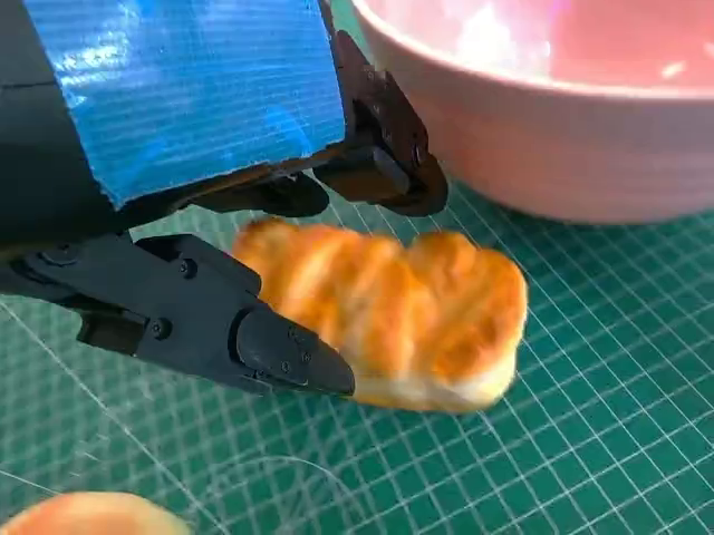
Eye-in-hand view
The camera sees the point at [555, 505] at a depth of 14 centimetres.
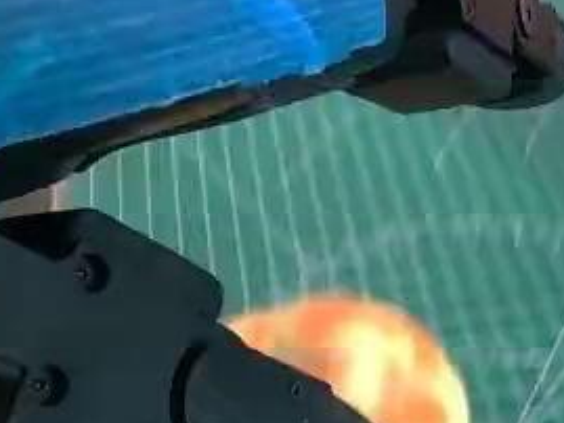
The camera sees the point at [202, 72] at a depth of 7 centimetres.
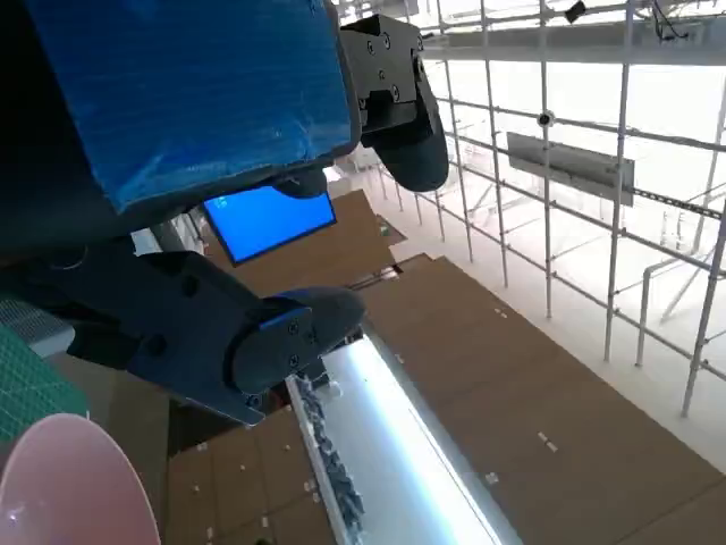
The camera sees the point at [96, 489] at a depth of 32 centimetres.
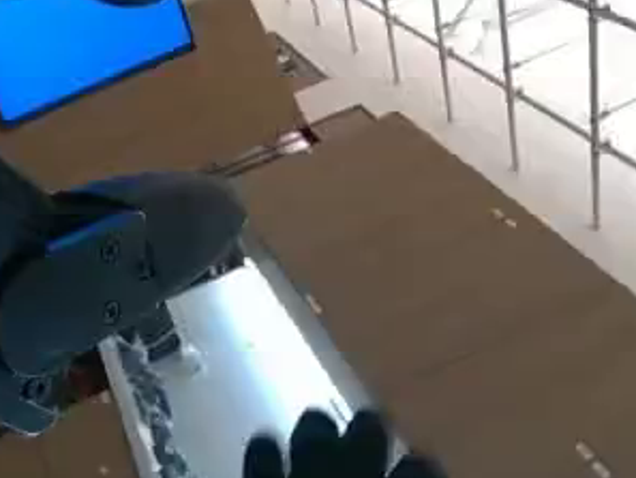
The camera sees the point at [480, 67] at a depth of 414 centimetres.
